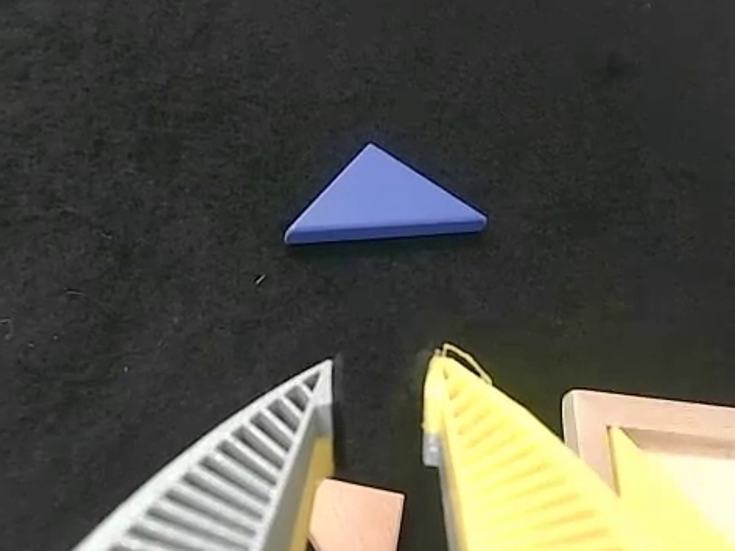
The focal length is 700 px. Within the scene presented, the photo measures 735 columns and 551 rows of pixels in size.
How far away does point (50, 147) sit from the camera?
0.232 meters

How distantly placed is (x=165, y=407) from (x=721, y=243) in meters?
0.202

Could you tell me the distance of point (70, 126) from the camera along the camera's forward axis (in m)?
0.237

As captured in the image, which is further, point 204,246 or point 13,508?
point 204,246

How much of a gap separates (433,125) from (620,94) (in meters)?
0.087

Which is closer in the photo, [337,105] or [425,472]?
[425,472]

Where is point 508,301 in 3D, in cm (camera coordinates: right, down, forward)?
(4.6, 0.8, 22.9)

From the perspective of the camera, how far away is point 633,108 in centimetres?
28.7

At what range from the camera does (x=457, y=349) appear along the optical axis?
21.7 centimetres

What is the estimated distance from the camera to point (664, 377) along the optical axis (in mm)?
223

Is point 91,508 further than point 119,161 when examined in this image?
No

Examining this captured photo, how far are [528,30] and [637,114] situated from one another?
0.060m

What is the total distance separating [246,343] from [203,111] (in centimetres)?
9.1

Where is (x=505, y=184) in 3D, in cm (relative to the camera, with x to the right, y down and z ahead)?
(5.0, -3.3, 25.4)

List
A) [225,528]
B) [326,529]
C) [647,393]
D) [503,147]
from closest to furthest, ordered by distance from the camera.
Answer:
[225,528] < [326,529] < [647,393] < [503,147]

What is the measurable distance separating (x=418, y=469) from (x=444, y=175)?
10.7 cm

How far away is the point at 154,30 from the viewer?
26.6cm

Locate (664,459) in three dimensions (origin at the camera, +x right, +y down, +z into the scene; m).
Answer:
(0.088, 0.055, 0.208)

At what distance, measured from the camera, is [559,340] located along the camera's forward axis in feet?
0.736

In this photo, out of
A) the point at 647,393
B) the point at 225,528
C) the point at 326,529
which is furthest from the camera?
the point at 647,393

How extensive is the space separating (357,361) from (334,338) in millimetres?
10

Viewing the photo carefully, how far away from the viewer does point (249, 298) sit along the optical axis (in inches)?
8.47

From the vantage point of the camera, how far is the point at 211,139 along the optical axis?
24.4 cm
